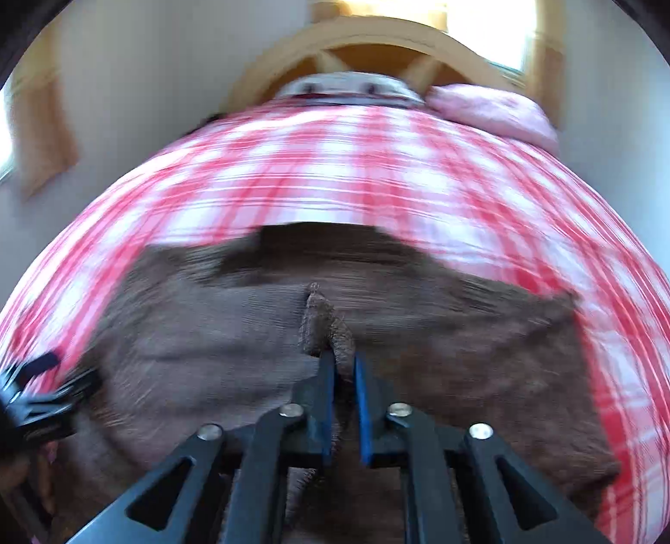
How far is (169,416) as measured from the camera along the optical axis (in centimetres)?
13.2

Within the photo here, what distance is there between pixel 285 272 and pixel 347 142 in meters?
0.437

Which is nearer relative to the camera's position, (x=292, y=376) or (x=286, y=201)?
(x=292, y=376)

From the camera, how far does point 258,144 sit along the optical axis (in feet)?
1.892

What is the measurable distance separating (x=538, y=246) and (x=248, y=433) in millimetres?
352

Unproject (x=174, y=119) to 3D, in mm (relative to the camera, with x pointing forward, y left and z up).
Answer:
(1470, 1201, 1166)

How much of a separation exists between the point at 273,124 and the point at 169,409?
85.3 centimetres

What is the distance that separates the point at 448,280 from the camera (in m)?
0.199

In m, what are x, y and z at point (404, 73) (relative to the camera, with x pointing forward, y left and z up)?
(1.112, -0.370, 1.101)

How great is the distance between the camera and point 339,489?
98mm

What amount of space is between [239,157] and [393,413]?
578 mm

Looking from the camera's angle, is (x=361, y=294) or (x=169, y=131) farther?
(x=169, y=131)

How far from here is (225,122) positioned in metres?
0.922

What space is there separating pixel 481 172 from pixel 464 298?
37.1 cm

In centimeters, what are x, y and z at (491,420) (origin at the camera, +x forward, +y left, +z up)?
(11.9, -9.4, -8.8)

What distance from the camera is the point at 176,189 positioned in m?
0.408

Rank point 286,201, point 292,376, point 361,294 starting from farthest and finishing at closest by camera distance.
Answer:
1. point 286,201
2. point 361,294
3. point 292,376

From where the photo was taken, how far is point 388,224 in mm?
287

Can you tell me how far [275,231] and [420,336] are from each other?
14.3 centimetres

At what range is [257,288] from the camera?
0.210 meters

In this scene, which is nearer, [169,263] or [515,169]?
[169,263]

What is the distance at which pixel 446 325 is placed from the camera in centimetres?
17.4

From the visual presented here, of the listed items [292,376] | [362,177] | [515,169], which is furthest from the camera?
[515,169]
